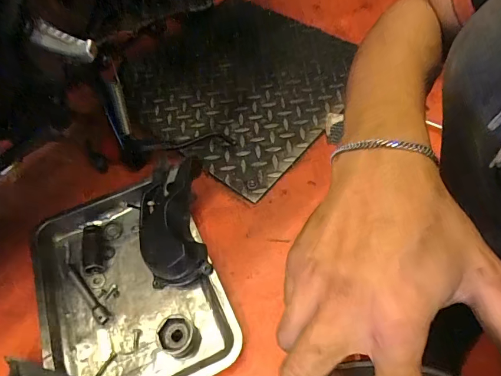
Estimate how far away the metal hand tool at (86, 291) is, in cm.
57.4
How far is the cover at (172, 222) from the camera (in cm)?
59.1
